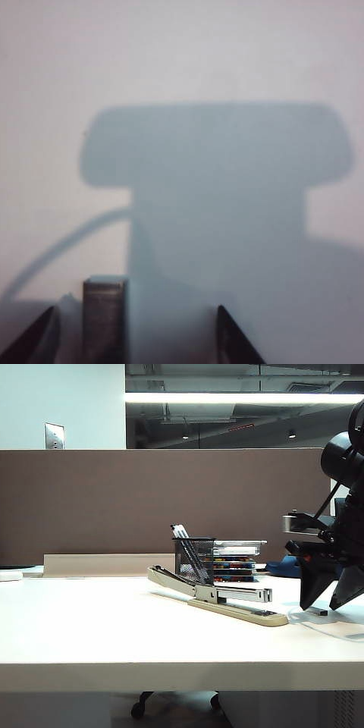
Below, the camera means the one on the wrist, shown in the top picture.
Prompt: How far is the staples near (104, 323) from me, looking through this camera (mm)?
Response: ~95 mm

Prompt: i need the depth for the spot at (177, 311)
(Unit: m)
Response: ~0.10 m

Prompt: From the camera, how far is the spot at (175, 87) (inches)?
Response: ~4 in

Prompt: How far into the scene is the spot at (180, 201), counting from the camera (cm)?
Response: ~10 cm

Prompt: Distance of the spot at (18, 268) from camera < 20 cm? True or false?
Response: true

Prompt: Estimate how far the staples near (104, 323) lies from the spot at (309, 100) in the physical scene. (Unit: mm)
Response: ~86 mm

